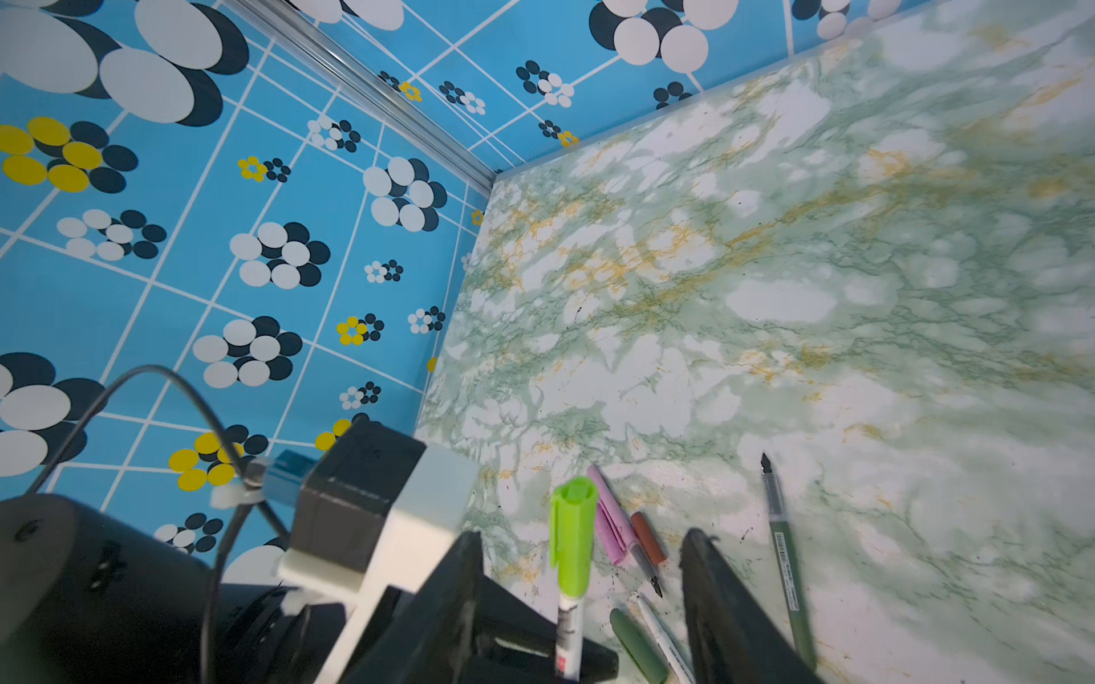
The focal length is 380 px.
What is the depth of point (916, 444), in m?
0.240
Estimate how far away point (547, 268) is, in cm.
55.2
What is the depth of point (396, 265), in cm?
70.3
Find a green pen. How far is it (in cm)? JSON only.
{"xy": [777, 516], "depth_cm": 27.0}
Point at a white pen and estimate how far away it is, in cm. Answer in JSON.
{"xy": [652, 621], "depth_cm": 30.5}
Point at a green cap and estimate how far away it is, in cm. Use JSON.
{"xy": [575, 497], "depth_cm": 11.7}
